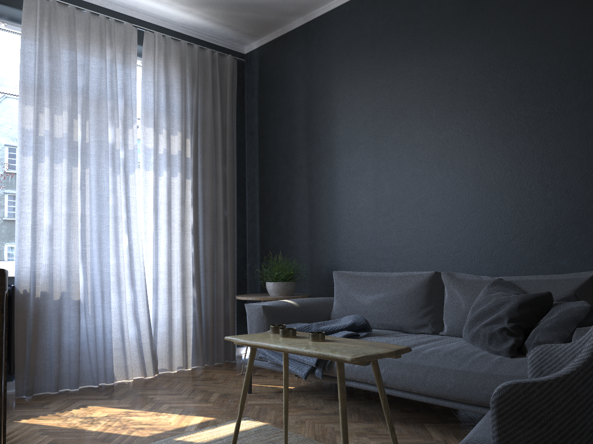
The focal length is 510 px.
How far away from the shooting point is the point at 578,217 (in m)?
2.80

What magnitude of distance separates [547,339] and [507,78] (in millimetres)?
1696

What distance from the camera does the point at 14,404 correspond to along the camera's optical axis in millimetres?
3226

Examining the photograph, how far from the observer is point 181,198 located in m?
4.31

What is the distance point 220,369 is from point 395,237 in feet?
5.88

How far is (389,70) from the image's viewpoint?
12.4 ft

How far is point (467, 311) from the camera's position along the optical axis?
9.24 ft

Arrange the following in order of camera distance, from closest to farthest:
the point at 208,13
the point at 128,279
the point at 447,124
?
the point at 447,124 → the point at 128,279 → the point at 208,13

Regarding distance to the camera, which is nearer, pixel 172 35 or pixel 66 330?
pixel 66 330

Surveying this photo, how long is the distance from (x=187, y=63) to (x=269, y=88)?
0.80 meters

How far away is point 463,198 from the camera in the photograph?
3.31 metres

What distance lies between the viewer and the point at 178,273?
426 centimetres

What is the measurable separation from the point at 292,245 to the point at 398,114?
1.47 m

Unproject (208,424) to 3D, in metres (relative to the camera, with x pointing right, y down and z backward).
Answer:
(-0.47, 1.04, -2.76)

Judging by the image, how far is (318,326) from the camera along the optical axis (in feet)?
10.2

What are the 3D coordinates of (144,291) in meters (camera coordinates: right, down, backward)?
(-1.18, 0.48, -4.00)

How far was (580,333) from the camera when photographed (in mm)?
1971

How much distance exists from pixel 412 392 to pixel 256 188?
9.35 feet

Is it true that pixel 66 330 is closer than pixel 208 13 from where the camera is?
Yes

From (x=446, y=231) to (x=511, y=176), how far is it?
542 mm

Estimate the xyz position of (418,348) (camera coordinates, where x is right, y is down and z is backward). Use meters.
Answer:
(0.62, 0.61, -2.63)

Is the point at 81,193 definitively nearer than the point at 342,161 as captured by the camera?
Yes

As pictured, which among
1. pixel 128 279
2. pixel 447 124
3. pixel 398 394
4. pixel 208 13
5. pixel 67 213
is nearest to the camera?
pixel 398 394
